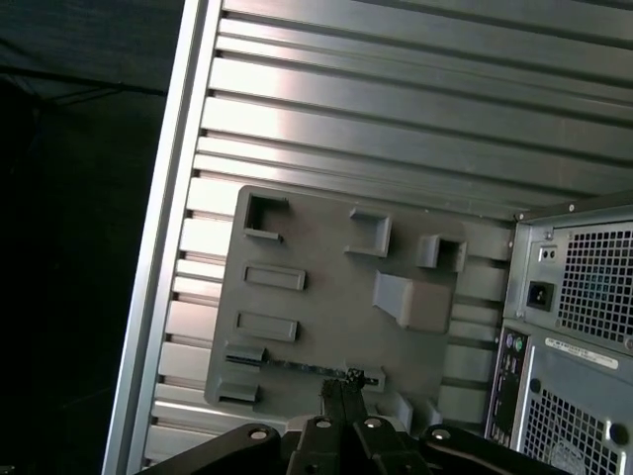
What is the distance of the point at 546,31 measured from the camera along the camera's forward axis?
1.278 ft

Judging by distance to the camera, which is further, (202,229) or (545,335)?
(202,229)

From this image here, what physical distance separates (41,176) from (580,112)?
1383mm

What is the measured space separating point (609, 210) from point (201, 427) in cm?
37.9

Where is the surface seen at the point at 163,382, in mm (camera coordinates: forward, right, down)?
(375, -146, 134)

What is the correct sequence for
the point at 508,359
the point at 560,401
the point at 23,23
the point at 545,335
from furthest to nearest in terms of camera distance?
the point at 23,23 → the point at 508,359 → the point at 545,335 → the point at 560,401

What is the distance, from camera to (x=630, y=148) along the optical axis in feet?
1.267

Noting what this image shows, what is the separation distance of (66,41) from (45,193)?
1.663 feet

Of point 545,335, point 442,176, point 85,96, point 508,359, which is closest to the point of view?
point 545,335

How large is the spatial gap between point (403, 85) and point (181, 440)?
0.403 metres

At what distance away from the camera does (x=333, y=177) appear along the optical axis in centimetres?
38.0

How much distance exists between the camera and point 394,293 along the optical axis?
0.921 ft

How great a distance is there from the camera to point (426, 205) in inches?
15.00

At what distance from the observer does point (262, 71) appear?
382mm

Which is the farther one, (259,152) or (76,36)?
(76,36)

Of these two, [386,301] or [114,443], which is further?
[114,443]

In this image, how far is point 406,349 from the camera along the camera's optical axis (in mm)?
370

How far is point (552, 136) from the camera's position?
38.5 centimetres

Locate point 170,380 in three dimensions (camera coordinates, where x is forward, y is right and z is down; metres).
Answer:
(0.376, -0.139, 0.133)

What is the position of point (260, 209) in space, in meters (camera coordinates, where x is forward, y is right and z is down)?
(0.370, -0.051, -0.032)

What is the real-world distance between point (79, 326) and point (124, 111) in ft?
2.227

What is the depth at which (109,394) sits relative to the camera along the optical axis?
118.1 cm

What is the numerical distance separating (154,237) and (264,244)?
0.106 meters
